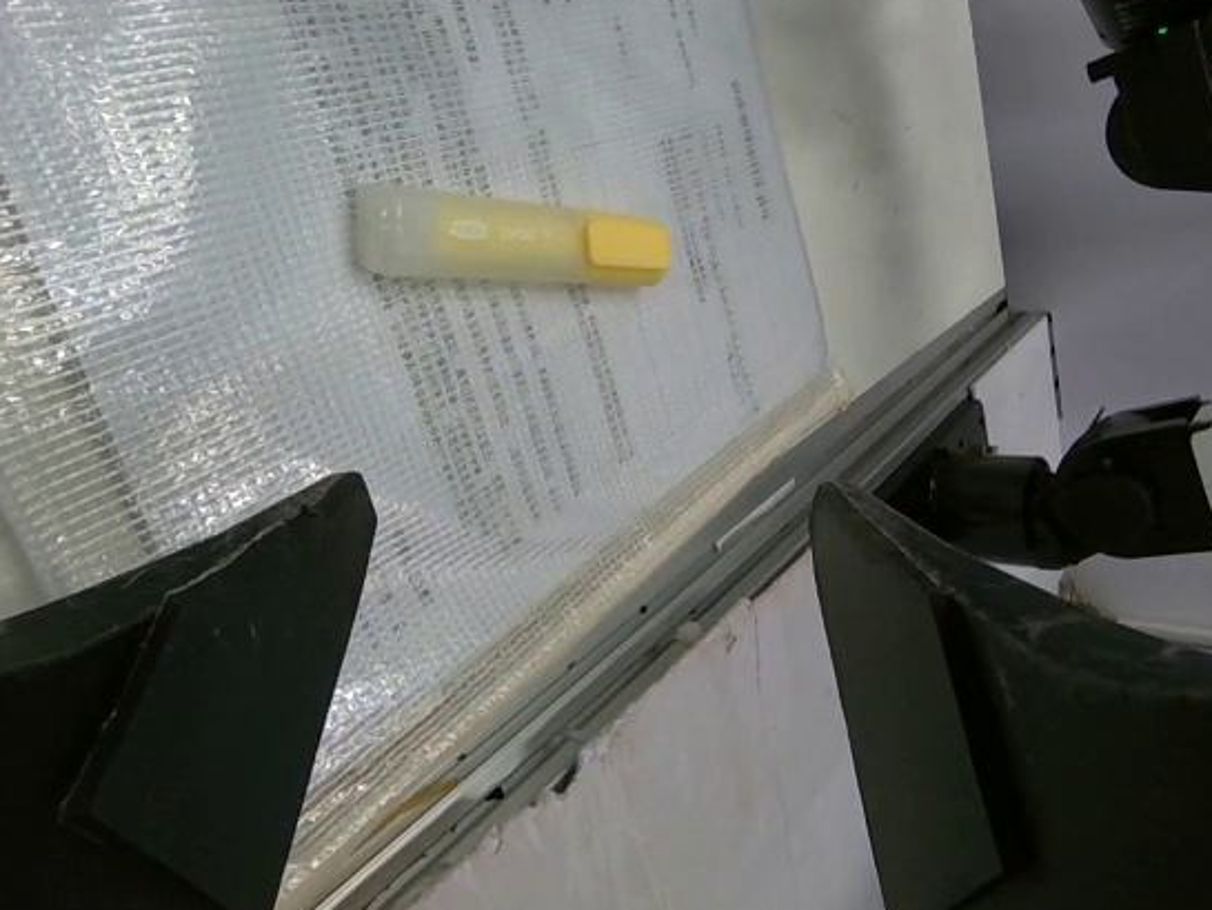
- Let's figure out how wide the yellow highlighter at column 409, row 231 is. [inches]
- 0.9 in, roughly.
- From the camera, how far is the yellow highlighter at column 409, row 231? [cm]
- That's 22.7 cm.
